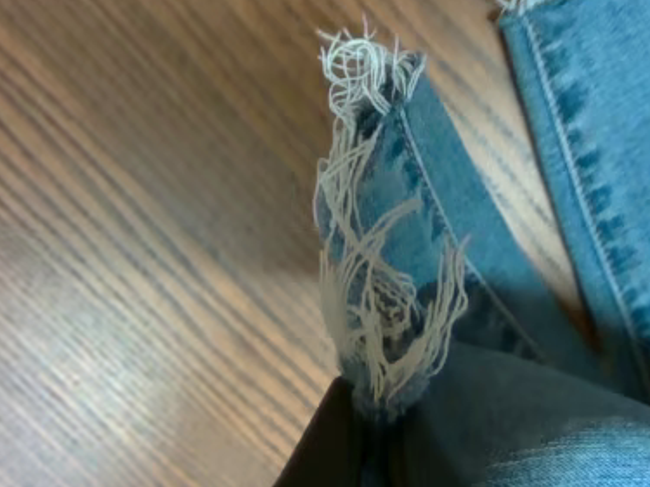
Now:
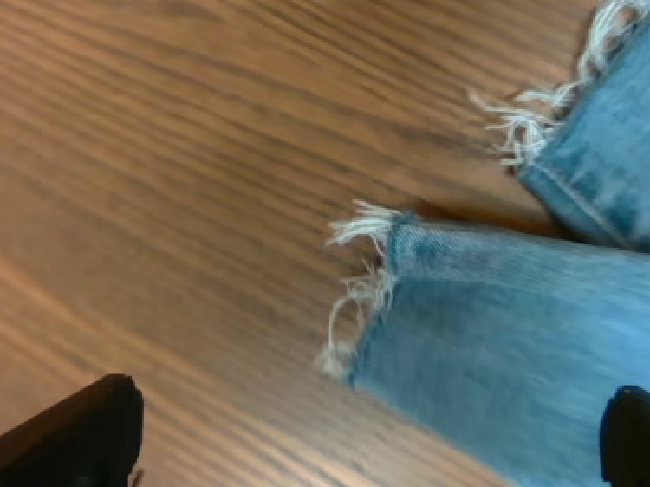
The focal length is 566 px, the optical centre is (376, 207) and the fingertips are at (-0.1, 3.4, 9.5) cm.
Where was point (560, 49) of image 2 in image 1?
out of view
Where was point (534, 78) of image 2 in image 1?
out of view
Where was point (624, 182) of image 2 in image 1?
[586, 72]
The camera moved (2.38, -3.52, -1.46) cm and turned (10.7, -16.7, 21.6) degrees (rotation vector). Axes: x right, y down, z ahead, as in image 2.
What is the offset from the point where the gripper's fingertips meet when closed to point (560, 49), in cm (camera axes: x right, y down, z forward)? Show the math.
Same point in image 1: out of view, so can't triangulate
Depth ≈ 17.8 cm
Right of the camera = (x − centre x) × depth / focal length = (560 − 376) × 17.8 / 566 = 5.8 cm
Down from the camera = (y − centre y) × depth / focal length = (49 − 207) × 17.8 / 566 = -5.0 cm
From the fingertips = (right, down, depth) − fingertips = (5.8, -5.0, 17.8) − (-0.1, 3.4, 9.5) = (5.9, -8.4, 8.3) cm
Is that point where the fingertips would close? no
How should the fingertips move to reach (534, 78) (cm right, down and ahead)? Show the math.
Same point in image 1: out of view, so can't triangulate
Depth ≈ 18.0 cm
Right of the camera = (x − centre x) × depth / focal length = (534 − 376) × 18.0 / 566 = 5.0 cm
Down from the camera = (y − centre y) × depth / focal length = (78 − 207) × 18.0 / 566 = -4.1 cm
From the fingertips = (right, down, depth) − fingertips = (5.0, -4.1, 18.0) − (-0.1, 3.4, 9.5) = (5.1, -7.5, 8.5) cm
Is that point where the fingertips would close? no
